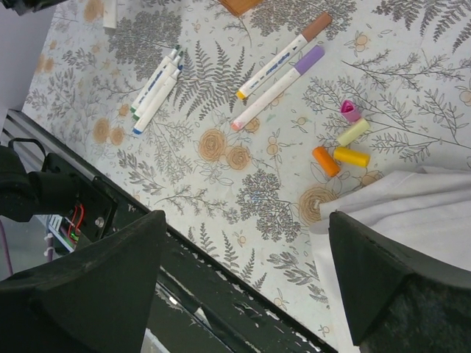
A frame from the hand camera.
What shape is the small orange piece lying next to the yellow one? A short cylinder
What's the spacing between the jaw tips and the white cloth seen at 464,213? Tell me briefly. roughly 17.4 centimetres
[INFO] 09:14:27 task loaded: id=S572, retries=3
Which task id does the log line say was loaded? The log line says task S572 was loaded.
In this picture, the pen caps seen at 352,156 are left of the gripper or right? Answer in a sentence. It's right for the pen caps seen at 352,156.
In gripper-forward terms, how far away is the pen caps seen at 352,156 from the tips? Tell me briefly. 11.7 centimetres along the approach axis.
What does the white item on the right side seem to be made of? It seems to be made of soft fabric.
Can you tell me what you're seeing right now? I see markers, several small colourful caps and a white cloth on a surface with a fern and flower pattern, with my dark gripper fingers at the bottom.
